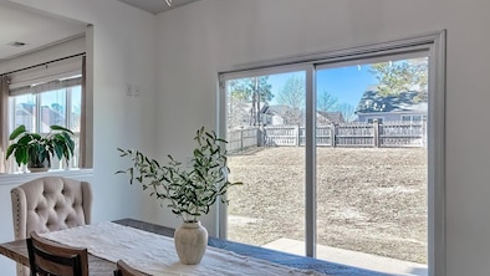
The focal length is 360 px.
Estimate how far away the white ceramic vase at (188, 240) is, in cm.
171.7
